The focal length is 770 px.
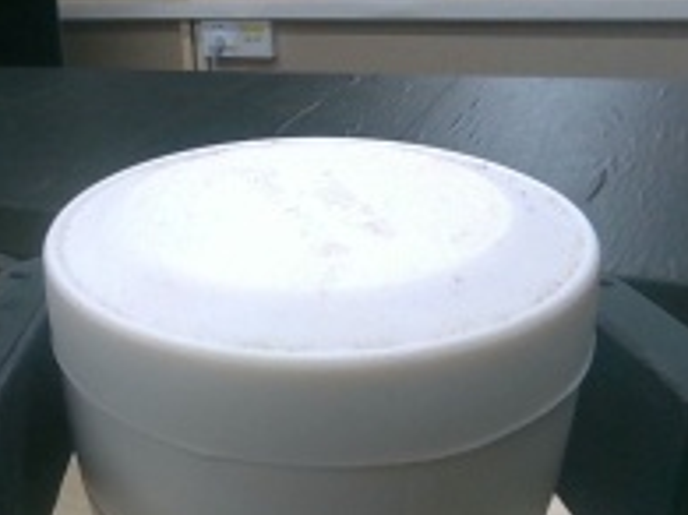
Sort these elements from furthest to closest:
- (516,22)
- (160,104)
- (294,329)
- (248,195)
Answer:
(516,22)
(160,104)
(248,195)
(294,329)

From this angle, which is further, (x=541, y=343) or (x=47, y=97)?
(x=47, y=97)

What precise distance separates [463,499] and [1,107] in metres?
0.31

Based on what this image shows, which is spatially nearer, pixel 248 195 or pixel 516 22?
pixel 248 195

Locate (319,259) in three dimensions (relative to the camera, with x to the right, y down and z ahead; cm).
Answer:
(-0.3, 0.0, 7.3)

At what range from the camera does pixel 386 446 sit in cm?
6.3

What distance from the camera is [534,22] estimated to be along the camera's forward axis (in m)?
1.40

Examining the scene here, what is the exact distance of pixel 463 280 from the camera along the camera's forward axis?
2.79 inches

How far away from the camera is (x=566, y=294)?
71 millimetres

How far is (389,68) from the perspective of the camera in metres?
1.51

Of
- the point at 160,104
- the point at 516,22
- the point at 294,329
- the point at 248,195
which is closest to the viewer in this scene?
the point at 294,329

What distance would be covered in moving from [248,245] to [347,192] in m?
0.02

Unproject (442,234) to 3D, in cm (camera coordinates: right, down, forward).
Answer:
(0.9, -0.2, 7.9)

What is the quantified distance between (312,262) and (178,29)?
1.64 meters

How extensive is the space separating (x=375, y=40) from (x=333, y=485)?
149.2 centimetres

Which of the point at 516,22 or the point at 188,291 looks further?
the point at 516,22

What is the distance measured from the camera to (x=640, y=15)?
133.0cm

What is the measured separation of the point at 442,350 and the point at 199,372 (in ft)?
0.06

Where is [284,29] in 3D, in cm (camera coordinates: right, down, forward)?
(-12.4, -45.6, 153.3)

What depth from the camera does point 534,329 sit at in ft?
0.22

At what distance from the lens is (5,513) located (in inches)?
2.71

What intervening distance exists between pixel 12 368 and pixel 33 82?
13.36 inches

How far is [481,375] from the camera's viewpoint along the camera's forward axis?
6.5 centimetres
